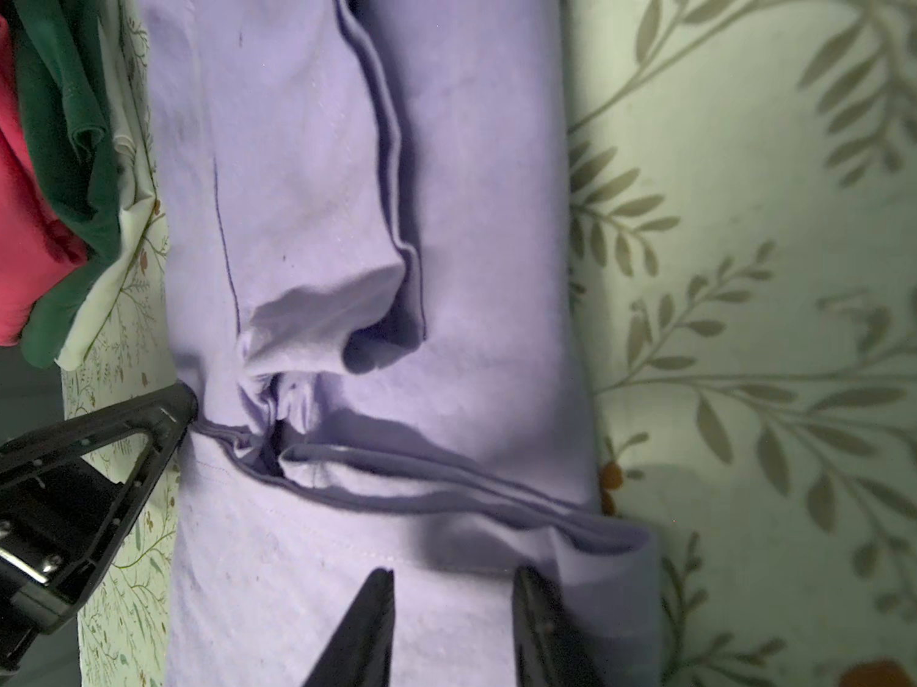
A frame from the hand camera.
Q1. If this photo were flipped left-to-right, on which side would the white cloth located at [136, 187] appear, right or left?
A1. Right.

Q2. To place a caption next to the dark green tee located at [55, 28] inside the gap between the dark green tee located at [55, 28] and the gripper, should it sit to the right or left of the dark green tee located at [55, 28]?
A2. Right.

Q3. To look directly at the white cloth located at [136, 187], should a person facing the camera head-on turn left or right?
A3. Right.

